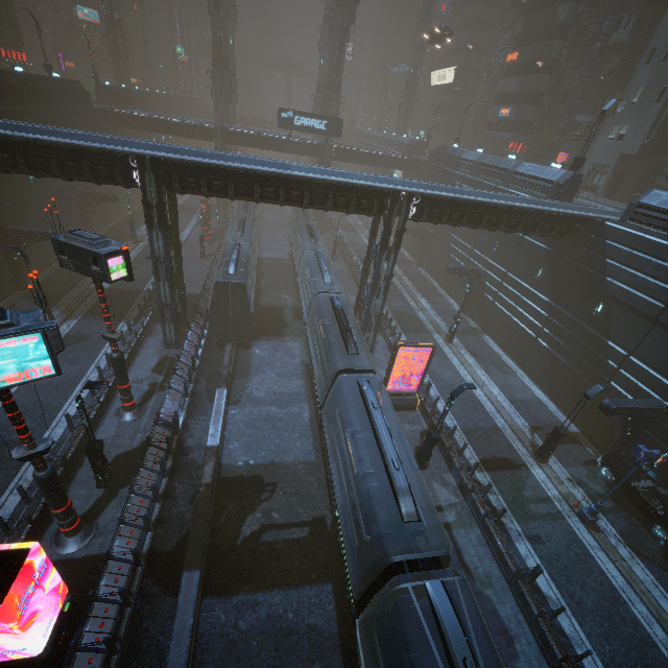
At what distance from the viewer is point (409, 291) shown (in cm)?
3719

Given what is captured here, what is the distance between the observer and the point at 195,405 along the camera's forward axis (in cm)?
1966

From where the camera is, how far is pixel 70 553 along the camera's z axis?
12.2m

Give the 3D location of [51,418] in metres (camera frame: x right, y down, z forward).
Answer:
(-14.26, 4.25, 16.88)

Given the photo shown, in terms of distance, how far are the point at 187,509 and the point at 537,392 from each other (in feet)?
79.1

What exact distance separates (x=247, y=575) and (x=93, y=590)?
529cm

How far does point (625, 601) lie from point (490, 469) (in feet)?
22.2

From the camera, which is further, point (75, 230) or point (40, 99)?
point (40, 99)

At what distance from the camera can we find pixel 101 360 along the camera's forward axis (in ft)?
68.4

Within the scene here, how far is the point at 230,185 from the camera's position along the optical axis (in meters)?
17.4

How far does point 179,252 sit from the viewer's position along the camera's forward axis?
2177 centimetres

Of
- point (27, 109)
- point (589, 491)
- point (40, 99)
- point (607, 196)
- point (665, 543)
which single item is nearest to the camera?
point (665, 543)

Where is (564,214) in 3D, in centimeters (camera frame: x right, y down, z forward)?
(1471, -764, 2134)

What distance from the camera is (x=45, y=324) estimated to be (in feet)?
27.3

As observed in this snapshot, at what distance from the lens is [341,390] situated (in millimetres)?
16156

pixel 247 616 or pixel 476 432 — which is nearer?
pixel 247 616

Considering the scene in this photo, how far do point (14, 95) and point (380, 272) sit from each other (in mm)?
30999

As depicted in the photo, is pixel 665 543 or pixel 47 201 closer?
pixel 665 543

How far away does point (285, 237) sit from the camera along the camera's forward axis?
50.2 meters

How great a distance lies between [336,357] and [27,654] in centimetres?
1478

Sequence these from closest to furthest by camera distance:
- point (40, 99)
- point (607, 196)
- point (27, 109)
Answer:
point (27, 109)
point (40, 99)
point (607, 196)

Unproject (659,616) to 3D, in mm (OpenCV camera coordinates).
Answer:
(13058, 11339, 13414)

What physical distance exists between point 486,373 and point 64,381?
28.2 meters
